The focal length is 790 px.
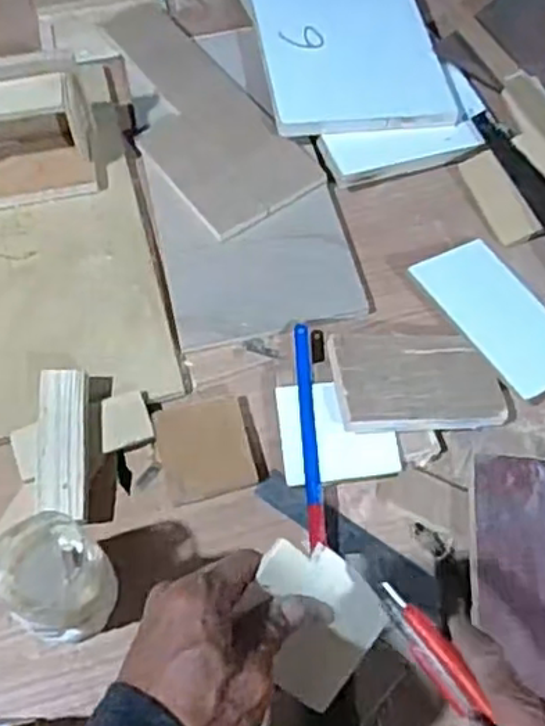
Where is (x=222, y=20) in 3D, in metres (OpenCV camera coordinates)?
(-0.055, -0.378, 0.847)

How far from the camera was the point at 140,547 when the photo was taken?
0.57 metres

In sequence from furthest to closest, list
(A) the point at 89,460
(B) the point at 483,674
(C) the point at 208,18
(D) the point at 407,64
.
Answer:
1. (C) the point at 208,18
2. (D) the point at 407,64
3. (A) the point at 89,460
4. (B) the point at 483,674

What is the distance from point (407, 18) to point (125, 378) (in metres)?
0.48

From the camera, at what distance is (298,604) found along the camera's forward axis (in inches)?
16.39

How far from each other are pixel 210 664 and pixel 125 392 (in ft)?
0.92

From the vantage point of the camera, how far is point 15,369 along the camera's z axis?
62.8 centimetres

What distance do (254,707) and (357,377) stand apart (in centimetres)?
33.2

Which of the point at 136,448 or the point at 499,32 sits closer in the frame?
the point at 136,448

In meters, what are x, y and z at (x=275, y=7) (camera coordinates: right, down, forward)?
(0.003, -0.374, 0.807)

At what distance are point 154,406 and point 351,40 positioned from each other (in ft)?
1.43

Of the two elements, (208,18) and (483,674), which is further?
(208,18)

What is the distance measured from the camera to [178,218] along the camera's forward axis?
0.68m

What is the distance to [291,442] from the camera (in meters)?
0.61

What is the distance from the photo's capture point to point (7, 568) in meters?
0.50

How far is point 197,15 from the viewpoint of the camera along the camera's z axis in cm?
84.5

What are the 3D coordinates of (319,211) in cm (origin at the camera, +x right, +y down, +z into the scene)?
(4.3, -13.7, 70.4)

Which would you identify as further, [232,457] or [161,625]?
[232,457]

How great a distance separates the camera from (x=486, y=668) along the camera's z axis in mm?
362

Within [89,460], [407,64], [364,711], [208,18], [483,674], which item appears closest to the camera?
[483,674]

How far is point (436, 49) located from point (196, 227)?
0.31 m

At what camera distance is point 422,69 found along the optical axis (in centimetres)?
75.4

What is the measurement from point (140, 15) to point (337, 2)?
0.21 meters
